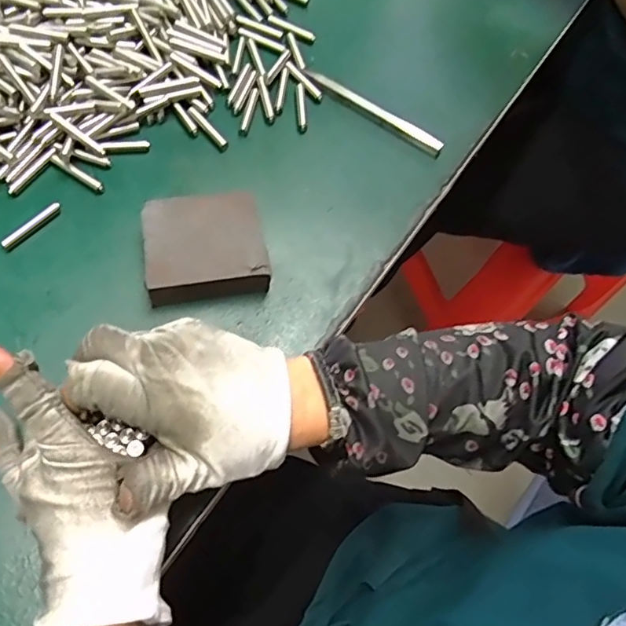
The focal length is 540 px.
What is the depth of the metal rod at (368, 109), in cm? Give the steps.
Opposite edges: (308, 71), (441, 151)
True span: about 12.7 cm
Apparent span = sqrt((441 - 308)^2 + (151 - 71)^2) = 155 px
Distance = focal length * true span / apparent span = 540 * 12.7 / 155 = 44.2 cm
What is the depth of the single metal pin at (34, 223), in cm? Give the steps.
Opposite edges: (2, 248), (60, 205)
True span: about 5.1 cm
Apparent span = sqrt((60 - 2)^2 + (248 - 205)^2) = 72 px
Distance = focal length * true span / apparent span = 540 * 5.1 / 72 = 38.2 cm
